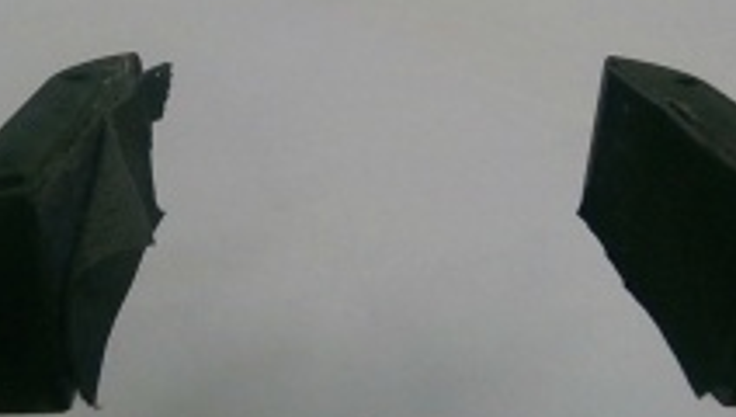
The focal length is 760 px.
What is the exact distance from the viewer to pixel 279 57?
0.699 ft

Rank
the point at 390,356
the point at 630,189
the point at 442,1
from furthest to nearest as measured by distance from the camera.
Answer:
the point at 442,1 > the point at 390,356 > the point at 630,189

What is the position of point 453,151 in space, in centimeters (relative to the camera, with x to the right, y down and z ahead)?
(2.2, -1.5, 19.9)

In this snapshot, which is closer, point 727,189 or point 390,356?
point 727,189

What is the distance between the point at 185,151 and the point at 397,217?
0.175 ft

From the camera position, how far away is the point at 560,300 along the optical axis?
17.3 centimetres

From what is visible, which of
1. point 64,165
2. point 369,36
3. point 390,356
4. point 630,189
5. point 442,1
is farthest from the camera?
point 442,1

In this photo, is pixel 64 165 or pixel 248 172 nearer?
pixel 64 165

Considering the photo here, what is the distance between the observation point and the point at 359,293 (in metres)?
0.163

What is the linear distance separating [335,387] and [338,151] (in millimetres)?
66

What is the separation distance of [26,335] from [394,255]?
4.05 inches

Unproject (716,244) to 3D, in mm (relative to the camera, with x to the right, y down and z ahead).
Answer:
(39, 4, 86)

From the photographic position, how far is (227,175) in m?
0.178

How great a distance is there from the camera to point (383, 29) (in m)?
0.232

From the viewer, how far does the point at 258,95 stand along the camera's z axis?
0.200 meters

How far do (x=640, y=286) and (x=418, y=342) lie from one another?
6.3 cm

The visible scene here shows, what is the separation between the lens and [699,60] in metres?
0.255

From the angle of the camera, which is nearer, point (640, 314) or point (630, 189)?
point (630, 189)

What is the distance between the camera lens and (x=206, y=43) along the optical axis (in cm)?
21.1

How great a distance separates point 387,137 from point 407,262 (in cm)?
4.1

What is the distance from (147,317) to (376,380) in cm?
4.7

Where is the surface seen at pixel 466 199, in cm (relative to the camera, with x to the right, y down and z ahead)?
(2.4, -0.2, 18.9)

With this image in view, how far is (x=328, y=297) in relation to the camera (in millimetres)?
161
